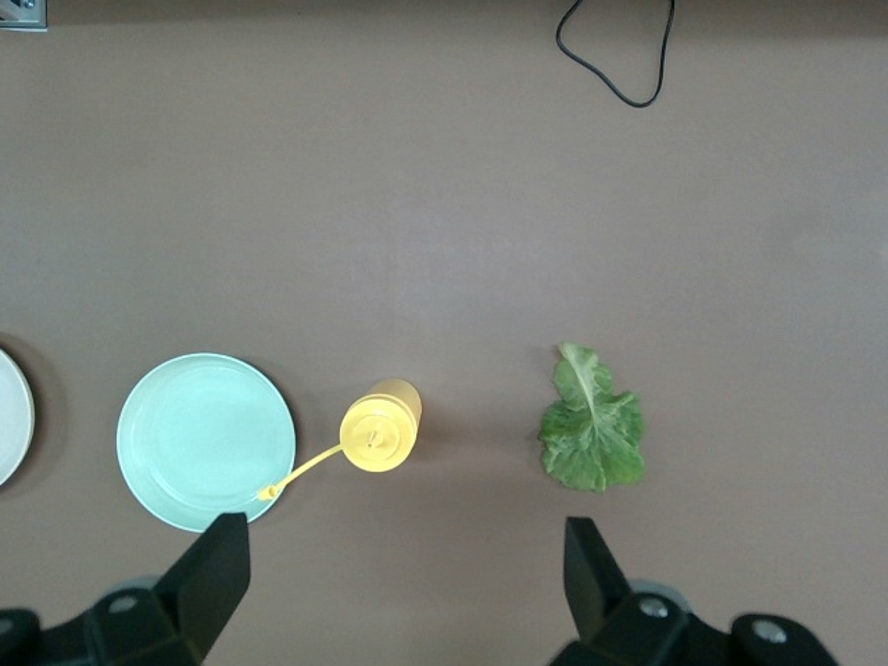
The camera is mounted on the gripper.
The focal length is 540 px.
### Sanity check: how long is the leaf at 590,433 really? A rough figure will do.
6 inches

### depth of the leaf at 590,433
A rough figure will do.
23 inches

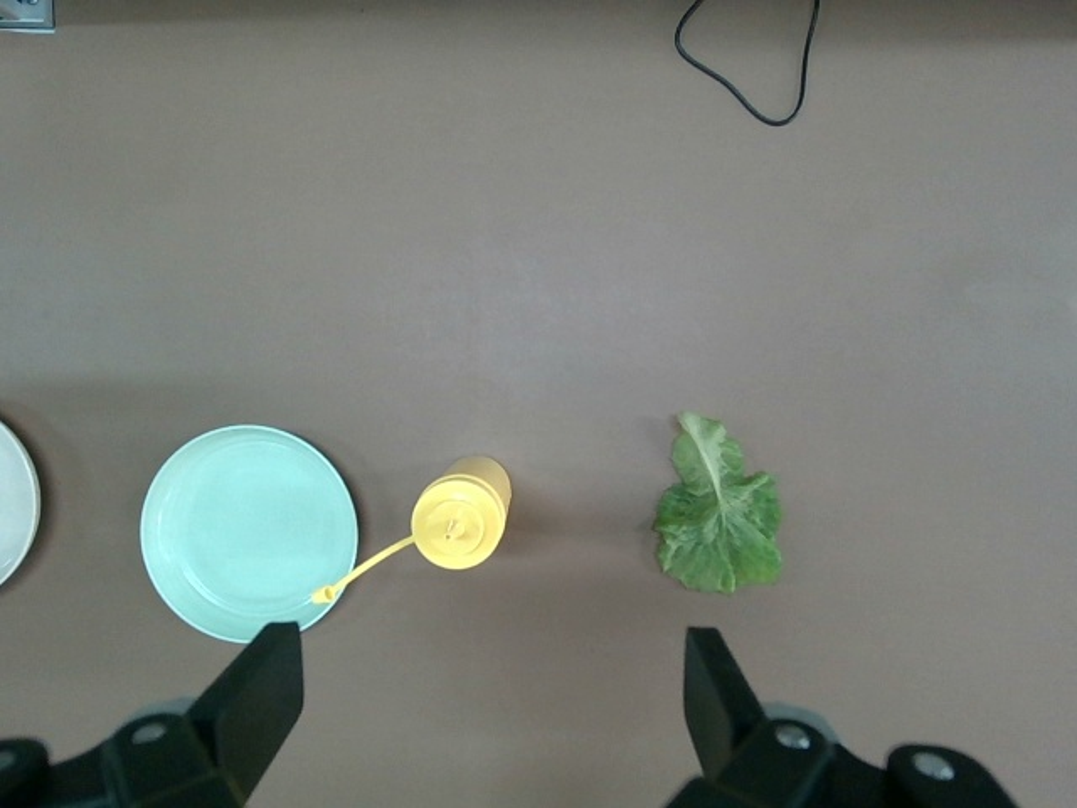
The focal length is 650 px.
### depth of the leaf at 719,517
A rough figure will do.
23 inches

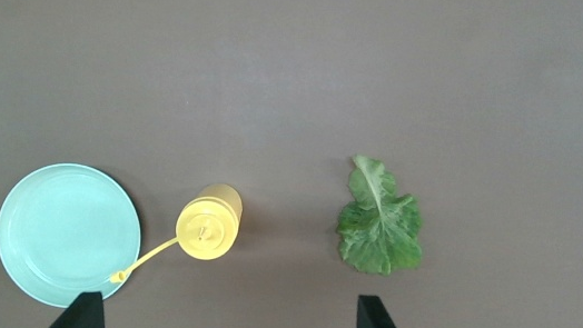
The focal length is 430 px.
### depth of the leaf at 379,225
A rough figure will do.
23 inches

